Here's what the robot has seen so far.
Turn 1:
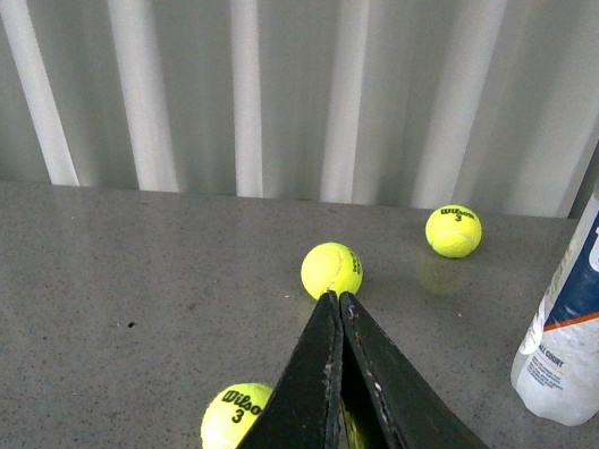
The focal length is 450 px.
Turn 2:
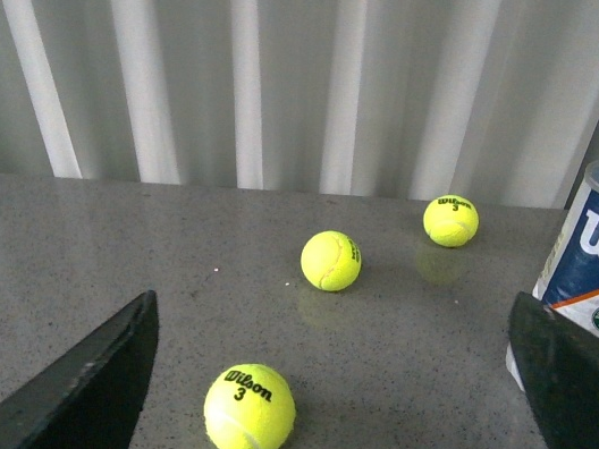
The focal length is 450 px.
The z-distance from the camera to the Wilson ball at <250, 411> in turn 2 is 12.4 in.
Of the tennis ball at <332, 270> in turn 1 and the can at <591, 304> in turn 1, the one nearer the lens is the can.
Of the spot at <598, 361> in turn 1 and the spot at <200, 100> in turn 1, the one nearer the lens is the spot at <598, 361> in turn 1.
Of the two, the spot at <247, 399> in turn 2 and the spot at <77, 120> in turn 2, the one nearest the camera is the spot at <247, 399> in turn 2.
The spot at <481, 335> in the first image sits 18.9 in from the camera.
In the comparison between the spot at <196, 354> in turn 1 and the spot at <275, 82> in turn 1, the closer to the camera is the spot at <196, 354> in turn 1.
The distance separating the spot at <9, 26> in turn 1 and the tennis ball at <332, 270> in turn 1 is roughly 20.2 in.
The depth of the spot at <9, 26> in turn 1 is 22.1 in.
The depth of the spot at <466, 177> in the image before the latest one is 26.5 in.
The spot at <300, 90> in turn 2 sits 25.0 in from the camera.
